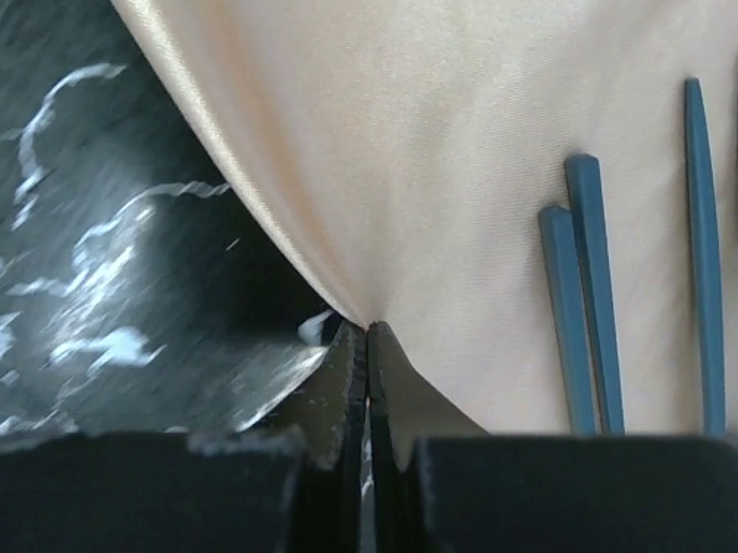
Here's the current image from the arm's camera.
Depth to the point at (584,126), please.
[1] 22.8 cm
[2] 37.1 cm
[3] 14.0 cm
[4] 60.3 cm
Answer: [3] 14.0 cm
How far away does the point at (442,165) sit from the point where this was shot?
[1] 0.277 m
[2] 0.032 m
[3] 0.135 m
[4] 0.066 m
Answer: [3] 0.135 m
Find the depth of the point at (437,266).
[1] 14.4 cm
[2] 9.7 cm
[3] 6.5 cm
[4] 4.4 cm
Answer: [1] 14.4 cm
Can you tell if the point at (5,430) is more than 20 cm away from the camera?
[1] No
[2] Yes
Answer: [1] No
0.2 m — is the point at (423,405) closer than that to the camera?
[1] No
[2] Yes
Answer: [2] Yes
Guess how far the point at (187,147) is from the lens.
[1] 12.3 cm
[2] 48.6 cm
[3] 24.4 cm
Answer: [1] 12.3 cm
